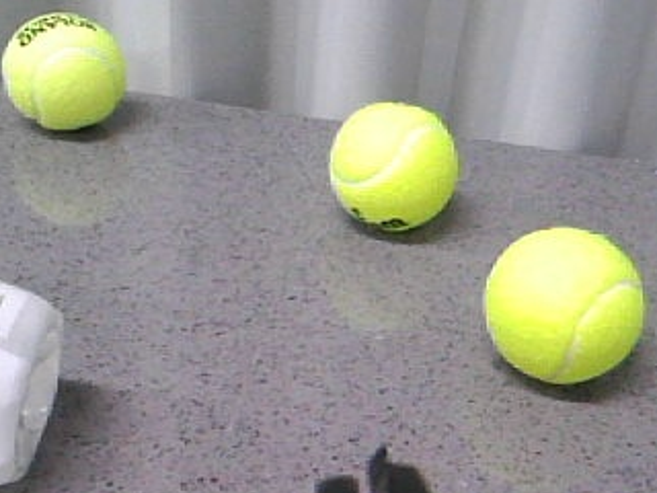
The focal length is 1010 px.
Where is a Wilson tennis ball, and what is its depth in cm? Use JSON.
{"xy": [393, 165], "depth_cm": 50.3}
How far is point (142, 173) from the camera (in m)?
0.570
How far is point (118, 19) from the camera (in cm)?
64.9
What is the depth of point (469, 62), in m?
0.656
